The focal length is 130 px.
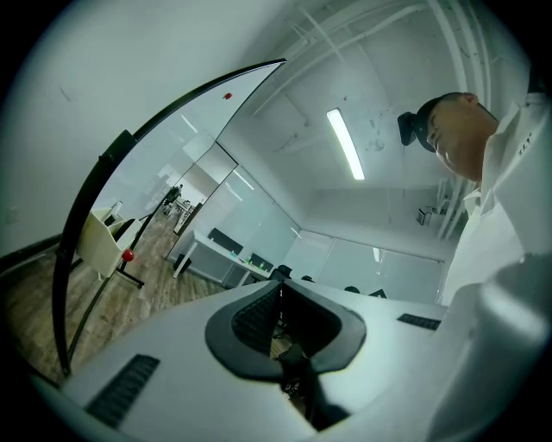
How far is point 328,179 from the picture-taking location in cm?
332.2

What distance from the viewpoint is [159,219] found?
11.066ft

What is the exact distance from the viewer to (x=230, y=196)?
2561 millimetres

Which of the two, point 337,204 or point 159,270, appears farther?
point 337,204

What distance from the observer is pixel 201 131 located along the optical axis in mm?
587

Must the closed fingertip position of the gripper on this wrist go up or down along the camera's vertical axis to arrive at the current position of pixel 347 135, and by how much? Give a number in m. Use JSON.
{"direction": "up", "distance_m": 1.105}

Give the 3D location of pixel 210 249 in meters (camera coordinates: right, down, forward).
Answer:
(-1.061, 0.510, 1.924)

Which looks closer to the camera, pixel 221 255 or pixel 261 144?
pixel 221 255

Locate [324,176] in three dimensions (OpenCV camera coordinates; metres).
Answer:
(1.276, -1.118, 3.283)

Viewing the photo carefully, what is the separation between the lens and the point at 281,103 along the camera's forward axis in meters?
2.03

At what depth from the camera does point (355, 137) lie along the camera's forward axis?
6.290 feet

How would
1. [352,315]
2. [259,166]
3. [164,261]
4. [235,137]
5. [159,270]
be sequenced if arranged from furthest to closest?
1. [259,166]
2. [235,137]
3. [164,261]
4. [159,270]
5. [352,315]

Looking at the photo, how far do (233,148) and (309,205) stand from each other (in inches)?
103.42

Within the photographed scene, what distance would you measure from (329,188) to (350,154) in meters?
2.10

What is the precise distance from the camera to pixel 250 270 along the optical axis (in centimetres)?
241.9

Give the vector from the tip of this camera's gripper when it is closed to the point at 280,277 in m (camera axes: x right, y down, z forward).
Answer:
(0.065, 1.132, 2.347)

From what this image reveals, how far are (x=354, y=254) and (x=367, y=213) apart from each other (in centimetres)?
104.2

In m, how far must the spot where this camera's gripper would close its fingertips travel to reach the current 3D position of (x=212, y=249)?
2.15

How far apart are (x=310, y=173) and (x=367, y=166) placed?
1580mm

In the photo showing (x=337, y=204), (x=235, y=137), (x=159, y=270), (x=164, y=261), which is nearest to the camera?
(x=159, y=270)

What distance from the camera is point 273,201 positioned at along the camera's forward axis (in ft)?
10.45

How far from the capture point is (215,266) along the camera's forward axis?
2.48 meters

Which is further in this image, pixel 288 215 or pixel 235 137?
pixel 288 215

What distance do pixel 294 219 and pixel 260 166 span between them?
67.11 inches

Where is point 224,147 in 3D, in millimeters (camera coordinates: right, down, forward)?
(-1053, -1429, 2324)

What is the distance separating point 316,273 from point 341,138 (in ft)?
8.73

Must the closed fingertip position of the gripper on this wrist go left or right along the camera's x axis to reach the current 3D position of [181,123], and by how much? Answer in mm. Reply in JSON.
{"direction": "left", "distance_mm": 350}
